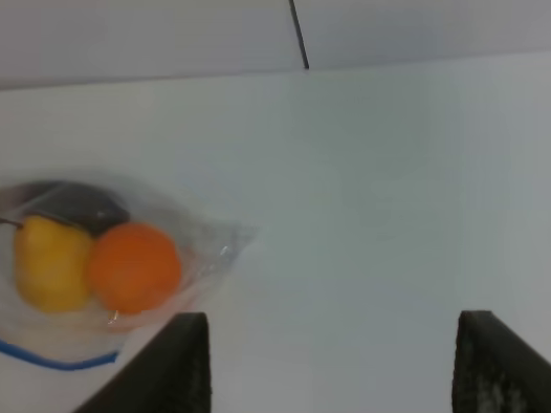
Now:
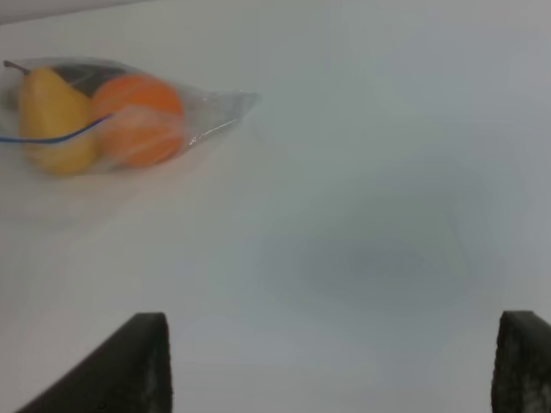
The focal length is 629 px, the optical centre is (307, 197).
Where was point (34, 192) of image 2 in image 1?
[31, 337]
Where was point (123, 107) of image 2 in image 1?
[122, 272]
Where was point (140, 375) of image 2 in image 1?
on the gripper
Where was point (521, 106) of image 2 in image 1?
[514, 294]
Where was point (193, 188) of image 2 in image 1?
hidden
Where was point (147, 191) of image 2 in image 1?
hidden
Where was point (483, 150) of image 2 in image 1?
hidden
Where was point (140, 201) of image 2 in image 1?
hidden
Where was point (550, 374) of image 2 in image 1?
on the gripper
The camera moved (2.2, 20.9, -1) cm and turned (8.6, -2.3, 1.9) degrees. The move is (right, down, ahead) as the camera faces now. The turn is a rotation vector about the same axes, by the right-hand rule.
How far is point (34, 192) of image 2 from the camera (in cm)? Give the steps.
In image 1: (31, 337)
Lens distortion: small
Corrected for the turn = (31, 337) rotated by (-8.6, 2.3, -1.9) degrees = (55, 446)
Shift in y = 446 - 192 = 254 px
Pixels from centre = 446 - 197 = 249 px
Depth = (focal length * move down - pixels from centre * move ahead) / shift = (629 * 20.9 - 249 * (-1)) / 254 = (13146.1 - (-249)) / 254 = 13395.1 / 254 = 52.7 cm
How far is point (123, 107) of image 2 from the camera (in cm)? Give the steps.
In image 1: (122, 272)
Lens distortion: small
Corrected for the turn = (122, 272) rotated by (-8.6, 2.3, -1.9) degrees = (148, 375)
Shift in y = 375 - 107 = 268 px
Pixels from centre = 375 - 197 = 178 px
Depth = (focal length * move down - pixels from centre * move ahead) / shift = (629 * 20.9 - 178 * (-1)) / 268 = (13146.1 - (-178)) / 268 = 13324.1 / 268 = 49.7 cm
